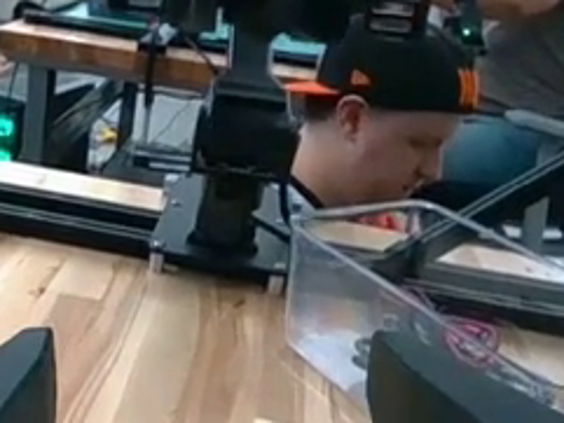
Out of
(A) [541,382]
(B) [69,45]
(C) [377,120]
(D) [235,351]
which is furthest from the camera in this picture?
(B) [69,45]

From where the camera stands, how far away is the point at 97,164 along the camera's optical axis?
2.511 meters

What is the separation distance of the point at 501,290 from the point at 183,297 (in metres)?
0.279

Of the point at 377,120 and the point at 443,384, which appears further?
the point at 377,120

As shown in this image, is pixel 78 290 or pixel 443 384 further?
pixel 78 290

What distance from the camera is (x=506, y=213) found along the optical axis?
2.173 ft

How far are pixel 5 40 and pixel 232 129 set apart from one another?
1258 mm

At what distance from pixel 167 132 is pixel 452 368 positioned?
2.603 meters

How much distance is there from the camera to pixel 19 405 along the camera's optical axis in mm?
78

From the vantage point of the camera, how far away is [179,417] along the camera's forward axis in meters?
0.481

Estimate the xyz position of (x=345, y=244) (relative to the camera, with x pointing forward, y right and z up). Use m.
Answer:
(0.667, 0.051, -0.029)

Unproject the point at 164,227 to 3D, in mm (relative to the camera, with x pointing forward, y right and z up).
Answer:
(704, -111, -16)

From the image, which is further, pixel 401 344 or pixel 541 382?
pixel 541 382

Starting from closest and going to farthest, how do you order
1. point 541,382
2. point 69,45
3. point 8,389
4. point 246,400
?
point 8,389 → point 541,382 → point 246,400 → point 69,45

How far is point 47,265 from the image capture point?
2.086 feet

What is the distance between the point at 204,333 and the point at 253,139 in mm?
170

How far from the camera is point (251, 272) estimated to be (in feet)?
2.197

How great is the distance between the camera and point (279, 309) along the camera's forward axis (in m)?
0.644

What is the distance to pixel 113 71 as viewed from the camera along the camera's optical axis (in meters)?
1.715

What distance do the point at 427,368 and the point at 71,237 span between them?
0.625 meters

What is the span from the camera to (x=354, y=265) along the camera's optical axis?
520mm

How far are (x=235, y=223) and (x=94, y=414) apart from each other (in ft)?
0.855

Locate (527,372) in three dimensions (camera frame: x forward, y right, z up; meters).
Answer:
(0.426, 0.129, -0.087)
